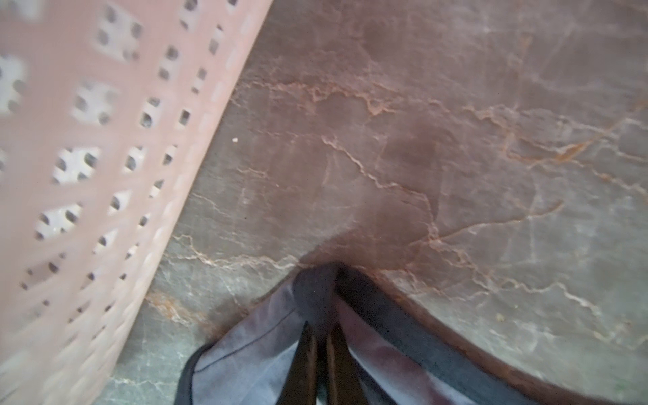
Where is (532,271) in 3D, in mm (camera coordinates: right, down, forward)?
(80, 25, 86)

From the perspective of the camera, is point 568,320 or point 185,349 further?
point 185,349

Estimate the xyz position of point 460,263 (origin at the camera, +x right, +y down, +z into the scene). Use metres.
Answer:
(0.055, 0.023, 0.090)

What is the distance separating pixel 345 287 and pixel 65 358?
0.11 m

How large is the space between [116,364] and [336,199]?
0.479 feet

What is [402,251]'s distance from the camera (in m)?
0.09

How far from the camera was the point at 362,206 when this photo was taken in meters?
0.09

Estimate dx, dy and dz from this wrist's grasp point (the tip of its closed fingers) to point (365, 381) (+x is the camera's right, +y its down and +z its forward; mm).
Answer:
(18, 22, 2)

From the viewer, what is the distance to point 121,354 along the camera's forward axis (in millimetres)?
120

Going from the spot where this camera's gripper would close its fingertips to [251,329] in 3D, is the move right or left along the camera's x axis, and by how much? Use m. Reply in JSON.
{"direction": "left", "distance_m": 0.033}

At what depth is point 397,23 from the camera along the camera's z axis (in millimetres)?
85

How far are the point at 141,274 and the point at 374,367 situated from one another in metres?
0.11

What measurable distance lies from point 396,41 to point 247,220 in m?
0.09

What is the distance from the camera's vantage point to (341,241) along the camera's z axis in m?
0.10

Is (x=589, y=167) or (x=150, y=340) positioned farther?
(x=150, y=340)

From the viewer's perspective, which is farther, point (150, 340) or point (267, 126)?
point (150, 340)

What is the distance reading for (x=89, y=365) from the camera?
0.326ft

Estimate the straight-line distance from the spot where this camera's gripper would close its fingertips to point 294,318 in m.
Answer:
0.01

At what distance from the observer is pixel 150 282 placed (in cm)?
11.3

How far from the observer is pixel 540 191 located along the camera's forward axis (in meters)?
0.08

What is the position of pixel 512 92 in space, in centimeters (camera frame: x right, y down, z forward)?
(6.9, -3.6, 8.1)

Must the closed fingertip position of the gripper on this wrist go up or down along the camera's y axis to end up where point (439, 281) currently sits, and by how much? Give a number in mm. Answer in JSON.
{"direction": "up", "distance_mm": 20}

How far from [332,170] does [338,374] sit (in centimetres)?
6.5

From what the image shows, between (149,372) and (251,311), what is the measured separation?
0.07m

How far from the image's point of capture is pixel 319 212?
0.10m
